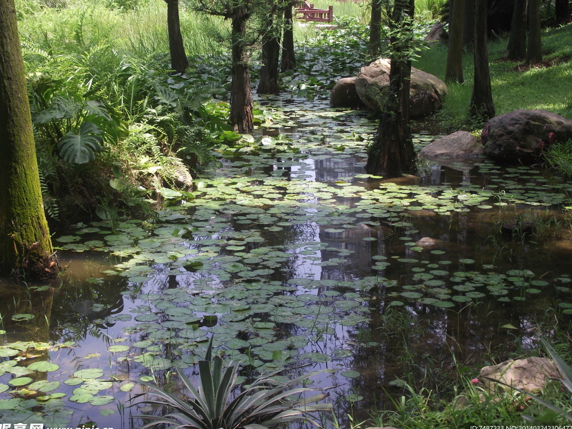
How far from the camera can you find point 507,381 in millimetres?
2530

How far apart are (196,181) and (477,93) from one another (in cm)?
533

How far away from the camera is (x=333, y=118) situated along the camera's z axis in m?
11.0

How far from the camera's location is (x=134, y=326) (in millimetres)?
3526

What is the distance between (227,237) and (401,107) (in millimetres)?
3101

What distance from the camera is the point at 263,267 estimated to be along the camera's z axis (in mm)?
4353

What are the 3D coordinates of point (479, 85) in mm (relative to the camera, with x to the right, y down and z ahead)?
(3340, -2231, 8796)

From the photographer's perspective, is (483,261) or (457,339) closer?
(457,339)

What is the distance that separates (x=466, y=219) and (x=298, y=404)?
3.45 metres

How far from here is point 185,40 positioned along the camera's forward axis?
645 inches

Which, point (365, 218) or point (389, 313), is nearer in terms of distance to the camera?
point (389, 313)

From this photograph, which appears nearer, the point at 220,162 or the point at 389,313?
the point at 389,313

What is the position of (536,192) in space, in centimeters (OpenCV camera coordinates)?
(296, -26, 603)

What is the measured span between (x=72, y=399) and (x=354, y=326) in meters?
1.77

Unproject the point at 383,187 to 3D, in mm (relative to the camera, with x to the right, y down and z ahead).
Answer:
(1237, -342, 6527)

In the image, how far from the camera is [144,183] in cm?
592

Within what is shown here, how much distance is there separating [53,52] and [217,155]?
2.68 m

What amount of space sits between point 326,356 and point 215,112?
651cm

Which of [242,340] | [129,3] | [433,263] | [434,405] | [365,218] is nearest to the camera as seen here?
[434,405]

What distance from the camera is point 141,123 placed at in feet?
20.7

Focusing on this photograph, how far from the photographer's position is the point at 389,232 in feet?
16.8

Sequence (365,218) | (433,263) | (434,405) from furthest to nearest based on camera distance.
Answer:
(365,218) → (433,263) → (434,405)

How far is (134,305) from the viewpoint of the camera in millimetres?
3826
